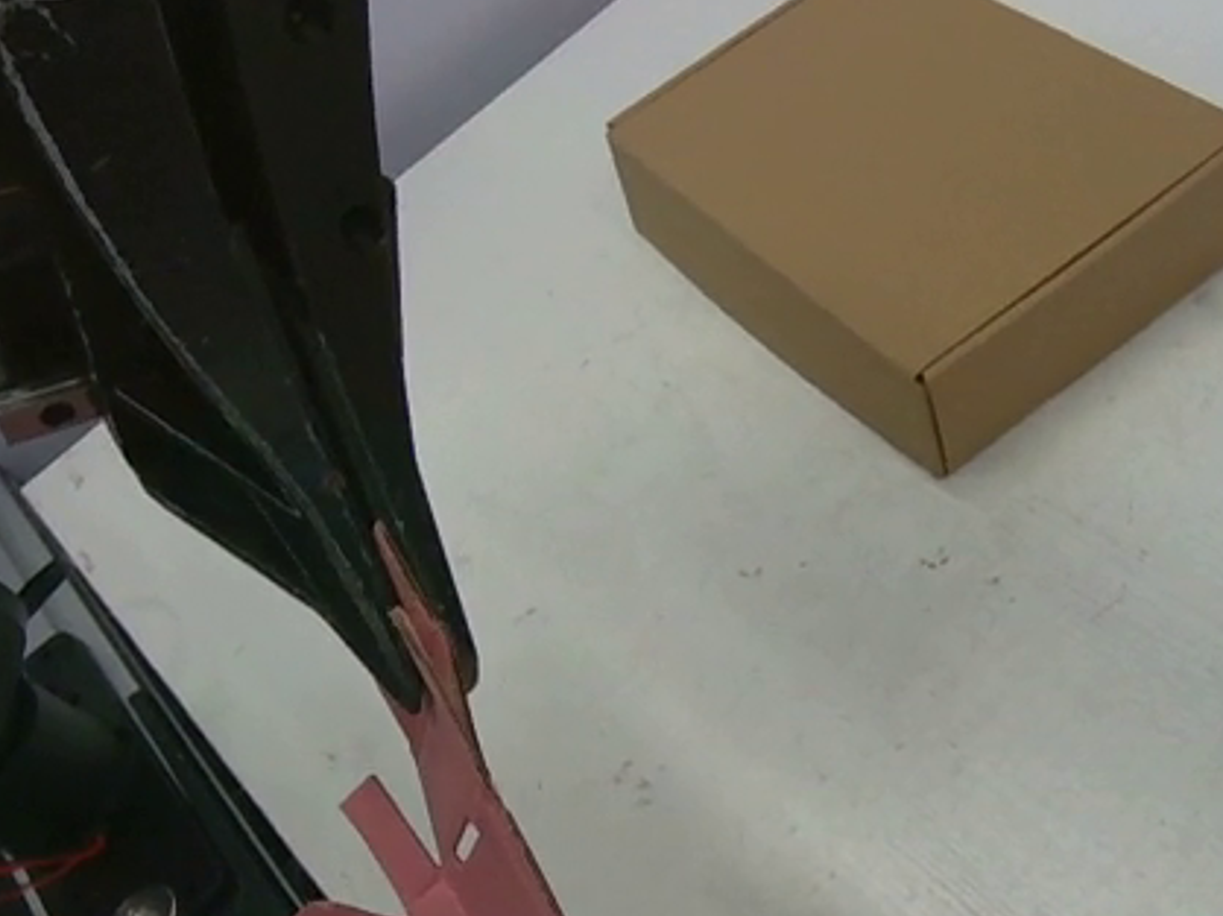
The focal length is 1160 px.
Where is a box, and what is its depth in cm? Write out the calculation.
Pixel: (943, 203)
Opposite edges: (746, 326), (1098, 53)
Size in pixels = sqrt((1098 - 746)**2 + (326 - 53)**2) = 445 px
Physical size ~ 16.4 cm
Depth = focal length * physical size / size in pixels = 1160 * 16.4 / 445 = 42.8 cm
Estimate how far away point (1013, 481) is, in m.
0.418
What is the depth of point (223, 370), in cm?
17.5
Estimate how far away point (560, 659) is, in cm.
44.1
